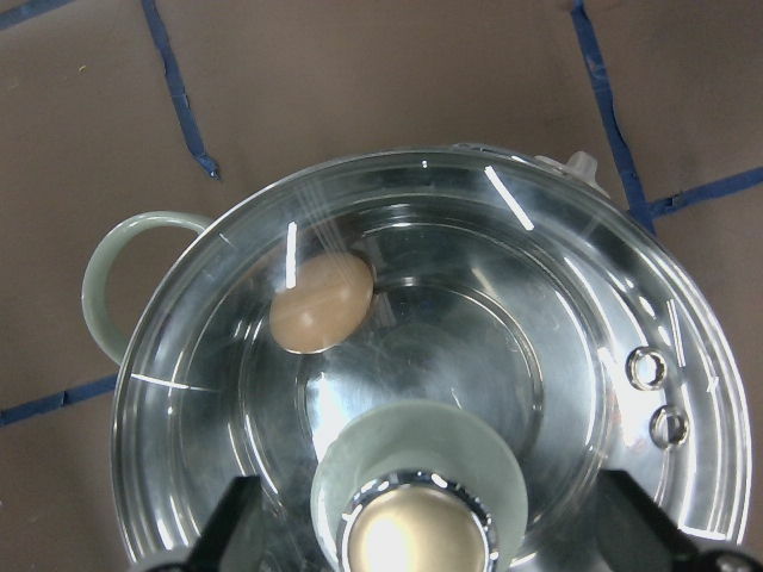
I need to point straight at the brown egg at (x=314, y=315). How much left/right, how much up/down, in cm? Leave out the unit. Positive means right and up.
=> [-4.7, +3.4]
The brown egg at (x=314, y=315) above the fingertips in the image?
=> yes
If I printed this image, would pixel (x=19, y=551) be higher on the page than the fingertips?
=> no
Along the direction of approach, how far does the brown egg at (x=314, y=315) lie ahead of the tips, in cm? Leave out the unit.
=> 11.5
